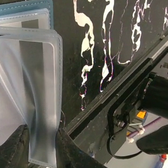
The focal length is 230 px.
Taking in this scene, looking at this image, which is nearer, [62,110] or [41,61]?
[41,61]

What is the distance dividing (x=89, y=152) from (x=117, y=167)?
0.15 meters

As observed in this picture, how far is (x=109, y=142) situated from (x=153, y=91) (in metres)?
0.11

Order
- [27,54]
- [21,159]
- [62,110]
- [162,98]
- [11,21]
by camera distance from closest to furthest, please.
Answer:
1. [21,159]
2. [27,54]
3. [11,21]
4. [62,110]
5. [162,98]

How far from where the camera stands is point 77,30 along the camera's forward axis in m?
0.22

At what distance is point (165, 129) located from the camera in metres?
0.13

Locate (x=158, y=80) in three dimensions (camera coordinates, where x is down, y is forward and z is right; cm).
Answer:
(-0.5, 39.7, 11.7)

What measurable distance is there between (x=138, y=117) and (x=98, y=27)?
9.32 inches

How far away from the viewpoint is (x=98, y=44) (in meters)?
0.26

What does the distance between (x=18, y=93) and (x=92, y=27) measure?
0.14m

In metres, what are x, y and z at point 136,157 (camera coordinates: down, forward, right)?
(0.168, 0.541, 0.117)

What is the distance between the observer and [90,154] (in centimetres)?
34.2

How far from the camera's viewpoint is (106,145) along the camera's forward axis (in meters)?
0.38

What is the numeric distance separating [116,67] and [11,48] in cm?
21.2

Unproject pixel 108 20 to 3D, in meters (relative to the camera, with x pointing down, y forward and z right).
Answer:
(-0.068, 0.263, 0.025)

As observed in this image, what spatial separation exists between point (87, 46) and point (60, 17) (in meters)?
0.06

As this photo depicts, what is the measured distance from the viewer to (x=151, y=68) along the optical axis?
16.23 inches

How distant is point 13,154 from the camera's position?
0.09 meters

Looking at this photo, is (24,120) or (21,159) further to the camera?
(24,120)

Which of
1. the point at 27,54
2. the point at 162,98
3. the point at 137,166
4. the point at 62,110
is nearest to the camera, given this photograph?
the point at 27,54

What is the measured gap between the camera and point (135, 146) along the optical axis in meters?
0.50

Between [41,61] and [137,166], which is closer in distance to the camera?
[41,61]

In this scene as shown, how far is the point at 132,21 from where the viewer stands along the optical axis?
31.0 cm
